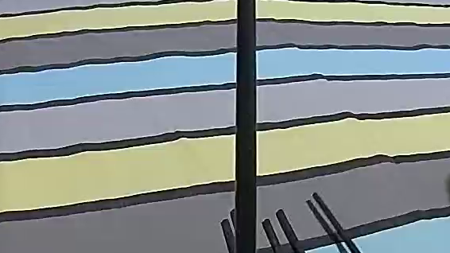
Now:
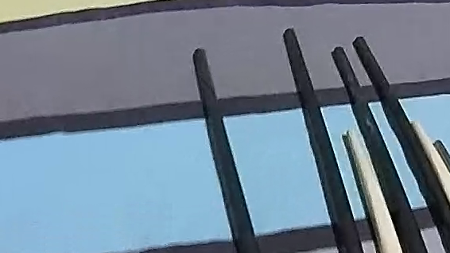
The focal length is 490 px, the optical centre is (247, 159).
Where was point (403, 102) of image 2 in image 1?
[309, 252]
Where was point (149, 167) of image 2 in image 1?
out of view
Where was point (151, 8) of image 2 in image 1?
[143, 198]
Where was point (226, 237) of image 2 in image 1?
out of view
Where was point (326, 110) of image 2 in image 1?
out of view
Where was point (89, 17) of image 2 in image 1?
[103, 205]
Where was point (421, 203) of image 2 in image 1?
out of view
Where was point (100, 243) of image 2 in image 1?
out of view
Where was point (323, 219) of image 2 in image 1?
out of view
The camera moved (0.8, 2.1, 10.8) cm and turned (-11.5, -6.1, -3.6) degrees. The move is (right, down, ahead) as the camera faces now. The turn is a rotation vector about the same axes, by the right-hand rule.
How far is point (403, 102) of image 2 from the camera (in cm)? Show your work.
Match in image 1: (309, 252)
Lens distortion: too large to triangulate
Depth ≈ 17.2 cm
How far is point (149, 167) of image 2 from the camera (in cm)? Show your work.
Match in image 1: out of view, so can't triangulate
Depth ≈ 14.6 cm
